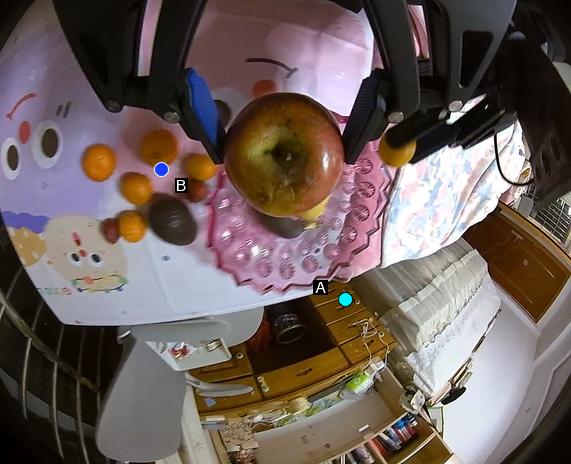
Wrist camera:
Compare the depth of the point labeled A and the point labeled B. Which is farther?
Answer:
Farther: the point labeled A
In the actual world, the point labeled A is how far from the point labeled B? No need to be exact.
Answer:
Somewhere around 1.40 m.
